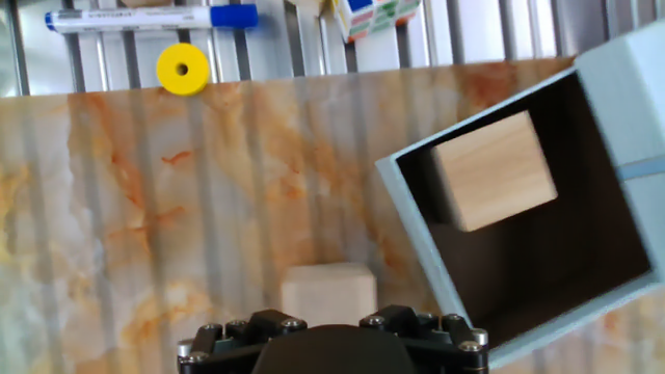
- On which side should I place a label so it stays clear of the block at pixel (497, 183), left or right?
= left
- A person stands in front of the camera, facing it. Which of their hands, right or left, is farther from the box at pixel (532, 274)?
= right
